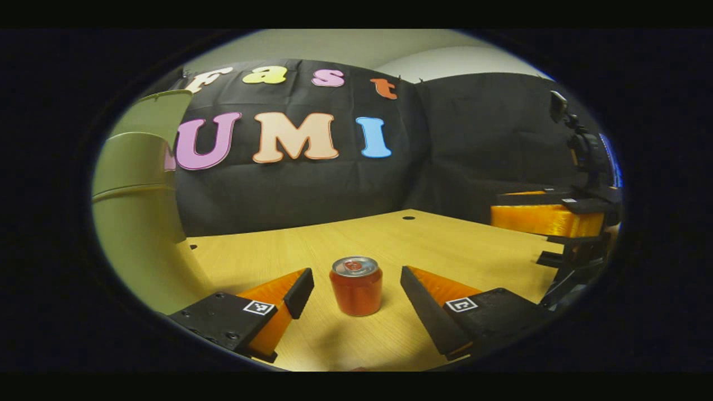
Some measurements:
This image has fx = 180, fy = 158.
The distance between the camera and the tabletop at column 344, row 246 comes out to forty-six centimetres.
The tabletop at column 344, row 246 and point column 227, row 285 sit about thirty-two centimetres from each other.
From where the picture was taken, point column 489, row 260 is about twenty-eight centimetres away.
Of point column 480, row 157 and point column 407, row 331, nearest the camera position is point column 407, row 331.
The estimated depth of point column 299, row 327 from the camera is sixteen centimetres.
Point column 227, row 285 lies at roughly twenty-three centimetres from the camera.
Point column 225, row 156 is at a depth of fifty-two centimetres.
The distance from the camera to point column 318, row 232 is sixty centimetres.
